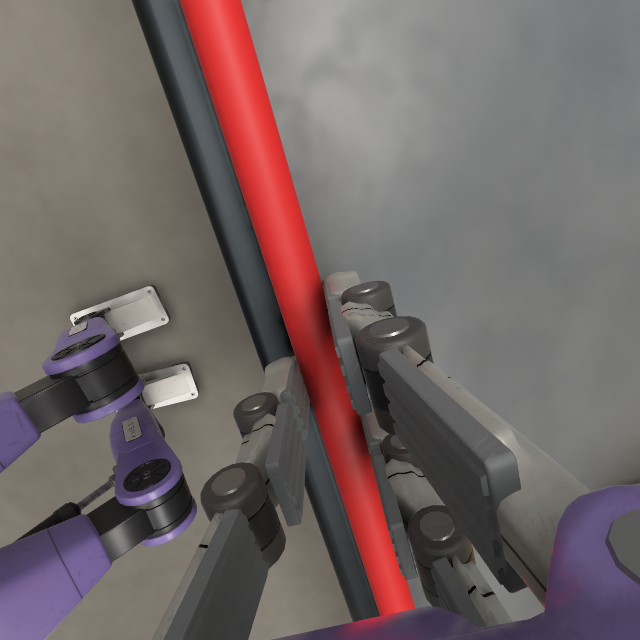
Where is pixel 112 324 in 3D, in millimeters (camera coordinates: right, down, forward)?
(-474, 10, 924)

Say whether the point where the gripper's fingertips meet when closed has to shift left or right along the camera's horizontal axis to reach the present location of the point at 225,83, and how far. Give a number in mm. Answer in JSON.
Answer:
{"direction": "left", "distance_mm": 31}

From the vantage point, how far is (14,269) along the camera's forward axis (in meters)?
0.914

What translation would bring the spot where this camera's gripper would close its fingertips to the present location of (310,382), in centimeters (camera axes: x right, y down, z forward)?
(-0.6, -0.3, 0.9)

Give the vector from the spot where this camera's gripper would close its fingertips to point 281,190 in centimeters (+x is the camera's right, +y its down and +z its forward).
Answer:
(-1.5, -6.9, -1.3)

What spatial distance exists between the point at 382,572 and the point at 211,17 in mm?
217

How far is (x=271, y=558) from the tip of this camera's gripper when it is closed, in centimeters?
5.9

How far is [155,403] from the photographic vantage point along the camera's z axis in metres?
0.993

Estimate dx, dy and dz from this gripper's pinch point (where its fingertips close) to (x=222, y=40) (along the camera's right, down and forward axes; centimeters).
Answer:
(-3.1, -10.8, -2.7)

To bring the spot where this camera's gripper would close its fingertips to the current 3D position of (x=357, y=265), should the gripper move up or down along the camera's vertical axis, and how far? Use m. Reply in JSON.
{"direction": "up", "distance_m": 0.051}

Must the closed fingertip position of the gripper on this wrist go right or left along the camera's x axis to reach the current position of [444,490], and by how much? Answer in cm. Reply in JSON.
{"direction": "right", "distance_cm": 1.6}

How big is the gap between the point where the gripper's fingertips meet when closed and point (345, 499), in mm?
58

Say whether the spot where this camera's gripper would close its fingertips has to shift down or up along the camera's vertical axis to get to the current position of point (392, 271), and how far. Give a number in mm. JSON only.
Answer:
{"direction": "up", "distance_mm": 49}

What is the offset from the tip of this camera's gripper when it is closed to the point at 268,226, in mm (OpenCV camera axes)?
(-20, -58, -10)

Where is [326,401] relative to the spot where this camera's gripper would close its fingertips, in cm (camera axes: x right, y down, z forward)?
(0.0, 0.4, 1.0)

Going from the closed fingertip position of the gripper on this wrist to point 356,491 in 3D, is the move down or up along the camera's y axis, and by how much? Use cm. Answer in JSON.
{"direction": "down", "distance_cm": 4.4}

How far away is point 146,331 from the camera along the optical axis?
3.166 feet

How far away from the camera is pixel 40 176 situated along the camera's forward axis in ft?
2.846
